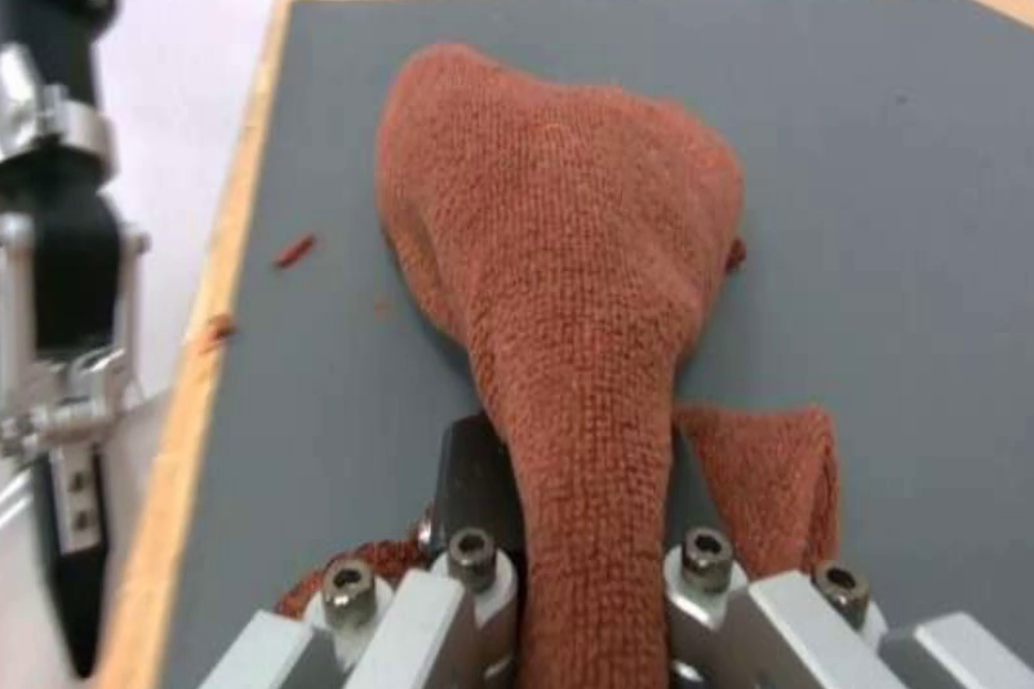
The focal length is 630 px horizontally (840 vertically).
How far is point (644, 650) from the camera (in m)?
0.09
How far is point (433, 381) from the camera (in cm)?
16.6
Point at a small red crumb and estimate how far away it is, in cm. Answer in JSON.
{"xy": [293, 253], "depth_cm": 19.8}
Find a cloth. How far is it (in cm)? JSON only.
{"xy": [560, 221], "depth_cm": 12.2}
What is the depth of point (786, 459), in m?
0.13
